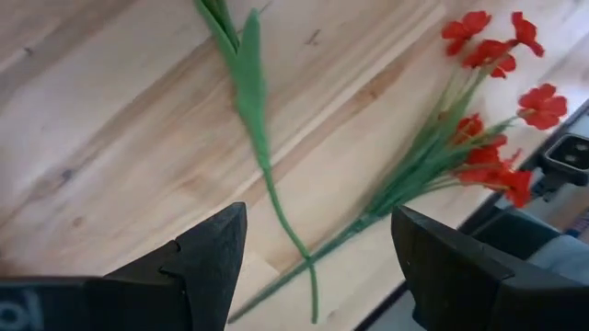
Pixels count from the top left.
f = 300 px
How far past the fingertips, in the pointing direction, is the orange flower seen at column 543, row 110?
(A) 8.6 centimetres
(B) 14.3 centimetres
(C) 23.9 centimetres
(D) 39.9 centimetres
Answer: (B)
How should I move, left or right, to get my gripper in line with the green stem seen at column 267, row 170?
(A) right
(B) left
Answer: (B)
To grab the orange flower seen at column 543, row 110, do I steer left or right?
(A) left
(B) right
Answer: (B)
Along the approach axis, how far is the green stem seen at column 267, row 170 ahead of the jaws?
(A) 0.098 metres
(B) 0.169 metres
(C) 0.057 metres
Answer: (A)
